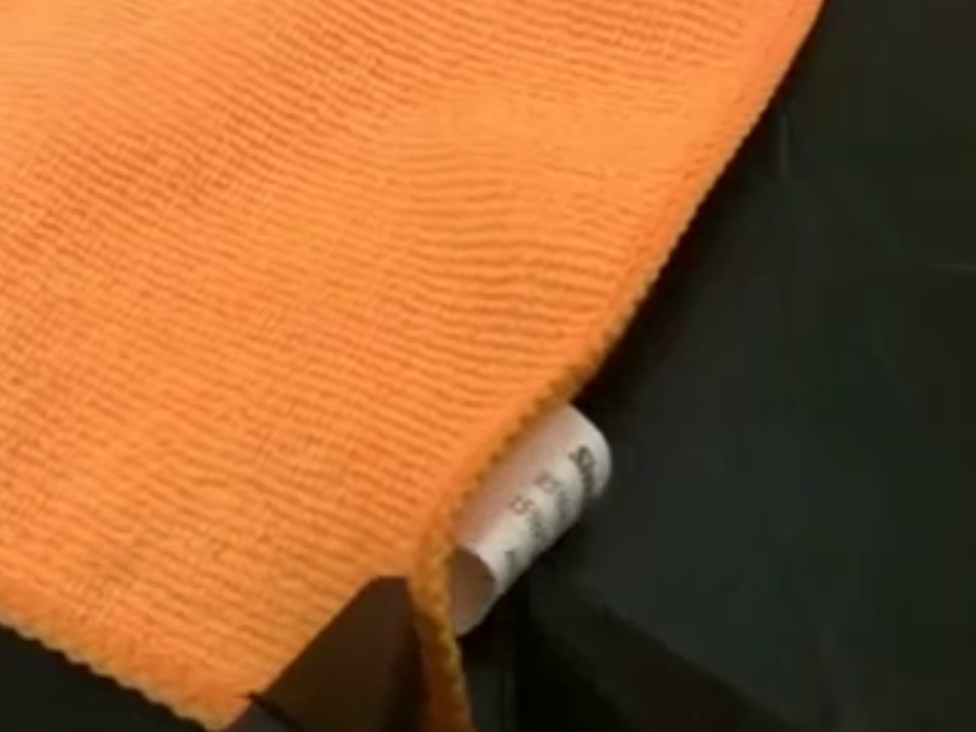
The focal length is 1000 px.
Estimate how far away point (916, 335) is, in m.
0.12
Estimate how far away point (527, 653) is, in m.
0.10
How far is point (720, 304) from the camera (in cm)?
12.5
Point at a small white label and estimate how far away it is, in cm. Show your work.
Location: (536, 503)
Endpoints: (455, 576), (598, 429)
Span in the image = √((598 - 455)² + (576 - 429)²) = 205 px
True span ≈ 2.3 cm
Depth = focal length · true span / span in the image = 1000 · 2.3 / 205 = 11.2 cm
